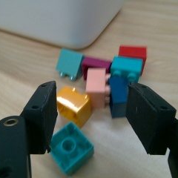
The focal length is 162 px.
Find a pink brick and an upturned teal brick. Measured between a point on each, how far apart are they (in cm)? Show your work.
Pink brick: at (96, 87), depth ≈ 16.1 cm
Upturned teal brick: at (71, 147), depth ≈ 14.5 cm
Offset in the image plane ≈ 6.0 cm
Depth offset = 16.1 - 14.5 = 1.6 cm
Distance = √(offset in the image plane² + depth offset²) = √(6.0² + 1.6²) = 6.2 cm
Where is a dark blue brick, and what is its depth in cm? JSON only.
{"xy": [118, 96], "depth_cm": 15.1}
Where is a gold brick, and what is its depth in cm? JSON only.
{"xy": [73, 106], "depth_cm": 15.0}
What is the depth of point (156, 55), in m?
0.22
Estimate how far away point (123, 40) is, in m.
0.25
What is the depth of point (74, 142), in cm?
13.9
